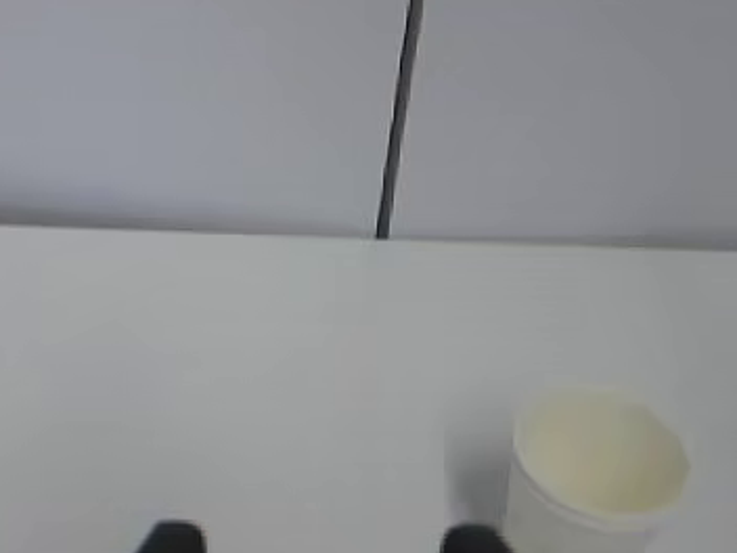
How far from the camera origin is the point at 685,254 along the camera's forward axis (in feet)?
2.27

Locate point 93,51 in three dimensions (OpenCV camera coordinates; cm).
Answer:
(-15.6, -12.7, 58.0)

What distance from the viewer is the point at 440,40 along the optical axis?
58.9 cm

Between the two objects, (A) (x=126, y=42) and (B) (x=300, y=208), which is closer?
(A) (x=126, y=42)

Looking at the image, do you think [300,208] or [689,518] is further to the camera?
[300,208]

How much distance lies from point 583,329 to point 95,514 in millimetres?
304

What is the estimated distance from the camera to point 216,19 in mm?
573

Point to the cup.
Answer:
[593,493]

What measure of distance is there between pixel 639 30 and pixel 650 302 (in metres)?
0.16

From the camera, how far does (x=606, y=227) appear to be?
686 millimetres

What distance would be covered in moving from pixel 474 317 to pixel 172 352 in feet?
0.59

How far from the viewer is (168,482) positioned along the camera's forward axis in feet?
1.63

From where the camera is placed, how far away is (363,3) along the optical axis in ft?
1.88

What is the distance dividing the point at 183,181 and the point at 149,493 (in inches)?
8.76

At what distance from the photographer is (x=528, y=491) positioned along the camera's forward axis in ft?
1.38

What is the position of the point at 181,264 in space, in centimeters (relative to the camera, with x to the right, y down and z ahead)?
(-11.6, -0.7, 62.9)

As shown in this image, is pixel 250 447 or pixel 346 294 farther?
pixel 346 294

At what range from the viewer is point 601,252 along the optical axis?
68.4cm
